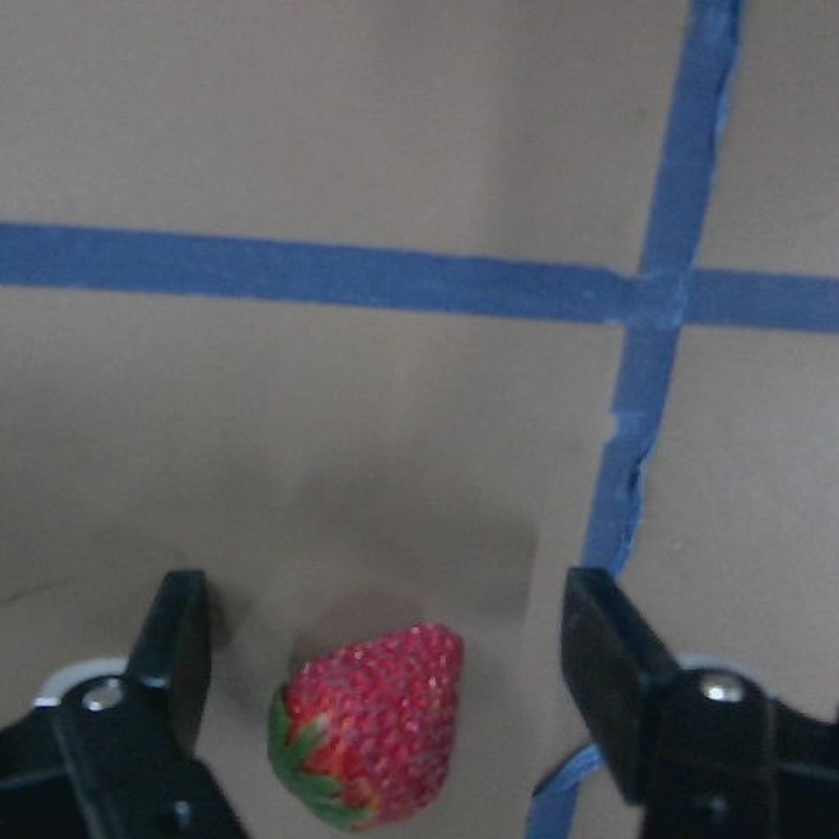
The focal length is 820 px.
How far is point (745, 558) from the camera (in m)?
0.158
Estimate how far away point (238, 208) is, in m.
0.129
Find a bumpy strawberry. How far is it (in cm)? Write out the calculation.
Location: (373, 726)
Endpoints: (271, 765), (458, 707)
Span in the image = √((458 - 271)² + (765 - 707)²) = 196 px
Physical span ≈ 3.3 cm
Depth = focal length × physical span / span in the image = 820 × 3.3 / 196 = 13.8 cm
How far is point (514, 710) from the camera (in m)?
0.163
